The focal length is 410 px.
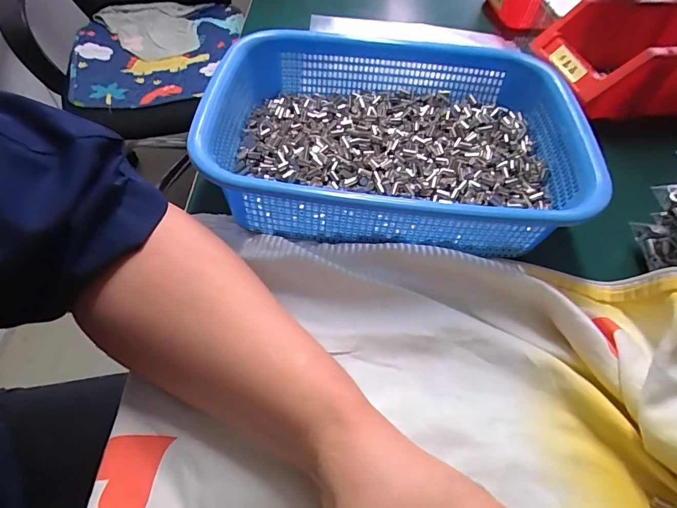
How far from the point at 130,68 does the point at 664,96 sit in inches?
41.83

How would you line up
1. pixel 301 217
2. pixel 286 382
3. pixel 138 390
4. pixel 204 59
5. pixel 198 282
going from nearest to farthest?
pixel 286 382 → pixel 198 282 → pixel 138 390 → pixel 301 217 → pixel 204 59

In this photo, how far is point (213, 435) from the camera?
0.226 m

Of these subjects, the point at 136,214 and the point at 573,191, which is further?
the point at 573,191

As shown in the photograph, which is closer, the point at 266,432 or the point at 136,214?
the point at 266,432

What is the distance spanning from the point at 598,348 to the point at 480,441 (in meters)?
0.093

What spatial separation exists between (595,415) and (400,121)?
263mm

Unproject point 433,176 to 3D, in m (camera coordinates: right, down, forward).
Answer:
(0.076, -0.062, 0.328)

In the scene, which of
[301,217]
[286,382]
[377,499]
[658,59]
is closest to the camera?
[377,499]

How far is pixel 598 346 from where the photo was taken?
0.822 ft

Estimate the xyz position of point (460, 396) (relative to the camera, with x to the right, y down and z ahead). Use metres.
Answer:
(0.077, 0.089, 0.256)

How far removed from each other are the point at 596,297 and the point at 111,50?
119.2cm

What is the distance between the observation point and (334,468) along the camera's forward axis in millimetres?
172

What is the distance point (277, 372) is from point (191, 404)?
7.0 centimetres

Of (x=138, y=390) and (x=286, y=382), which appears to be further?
(x=138, y=390)

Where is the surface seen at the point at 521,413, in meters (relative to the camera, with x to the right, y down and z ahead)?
(0.111, 0.097, 0.249)

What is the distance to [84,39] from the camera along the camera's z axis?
3.482ft

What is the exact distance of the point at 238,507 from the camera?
0.212 m

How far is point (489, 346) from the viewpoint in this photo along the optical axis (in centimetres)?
26.8

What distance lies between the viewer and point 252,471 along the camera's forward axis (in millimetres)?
219

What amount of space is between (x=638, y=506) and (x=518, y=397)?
79 millimetres

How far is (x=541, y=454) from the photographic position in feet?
0.775

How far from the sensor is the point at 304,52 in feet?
1.215
